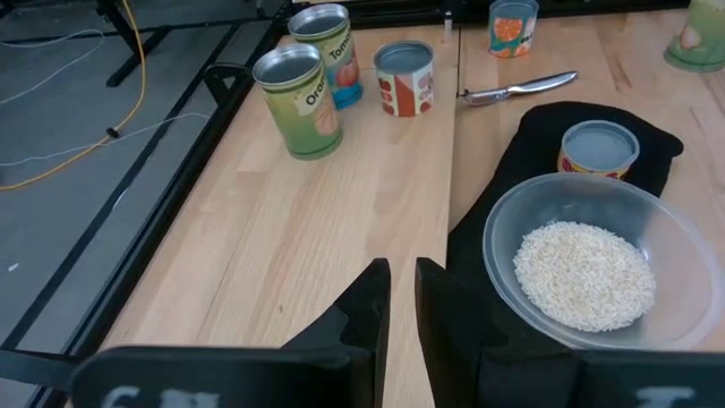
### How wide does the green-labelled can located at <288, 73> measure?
0.062 meters

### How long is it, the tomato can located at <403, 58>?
0.082 meters

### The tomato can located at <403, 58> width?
0.057 meters

